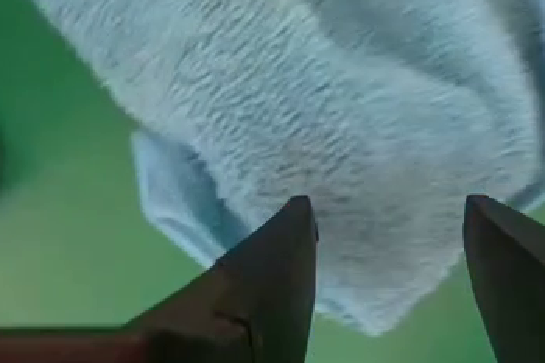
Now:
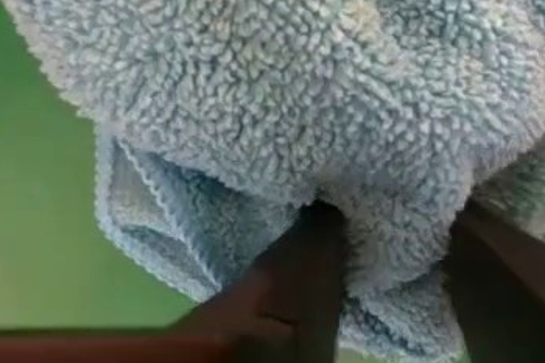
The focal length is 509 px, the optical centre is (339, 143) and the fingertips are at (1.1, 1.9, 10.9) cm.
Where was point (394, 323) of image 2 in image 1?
[344, 302]
